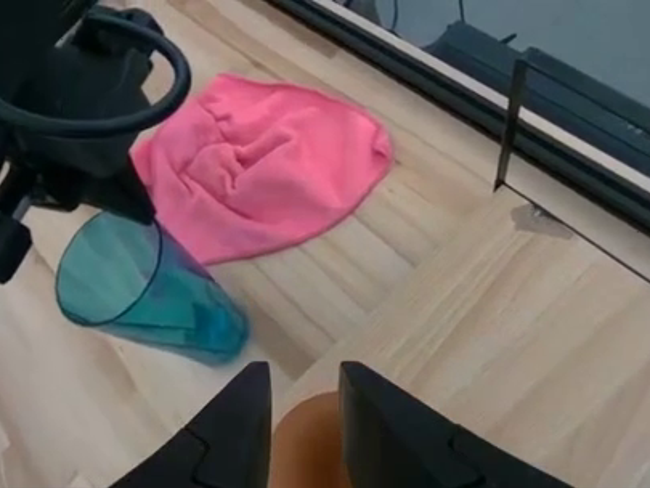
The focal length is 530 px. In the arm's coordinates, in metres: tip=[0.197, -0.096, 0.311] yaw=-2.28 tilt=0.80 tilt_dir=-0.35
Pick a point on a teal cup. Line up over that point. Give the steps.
Teal cup: at (193, 326)
Where the gripper would land: (422, 467)
Gap right in the picture ~ -0.147 m
Gap up in the picture ~ 0.096 m
Picture right, in the arm's axes = (cos(yaw), sin(yaw)) = (cos(-2.28), sin(-2.28)) = (-0.651, -0.759)
Picture up, in the arm's axes = (-sin(yaw), cos(yaw)) = (0.759, -0.651)
Move = gap right * picture right + gap up * picture up = -0.147 * (-0.651, -0.759) + 0.096 * (0.759, -0.651) = (0.169, 0.049) m
Target = tip + move = (0.197, -0.096) + (0.169, 0.049) = (0.366, -0.047) m
Distance to move = sqrt(0.169**2 + 0.049**2) = 0.176 m
Already lined up (within 0.02 m)? 0.176 >= 0.02, so no
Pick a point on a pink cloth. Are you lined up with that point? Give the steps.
Pink cloth: at (264, 161)
Where the gripper would land: (422, 467)
Gap right in the picture ~ -0.113 m
Gap up in the picture ~ 0.271 m
Picture right, in the arm's axes = (cos(yaw), sin(yaw)) = (cos(-2.28), sin(-2.28)) = (-0.651, -0.759)
Picture up, in the arm's axes = (-sin(yaw), cos(yaw)) = (0.759, -0.651)
Move = gap right * picture right + gap up * picture up = -0.113 * (-0.651, -0.759) + 0.271 * (0.759, -0.651) = (0.279, -0.091) m
Target = tip + move = (0.197, -0.096) + (0.279, -0.091) = (0.476, -0.187) m
Distance to move = sqrt(0.279**2 + (-0.091)**2) = 0.293 m
Lined up (within 0.02 m)? 0.293 >= 0.02, so no
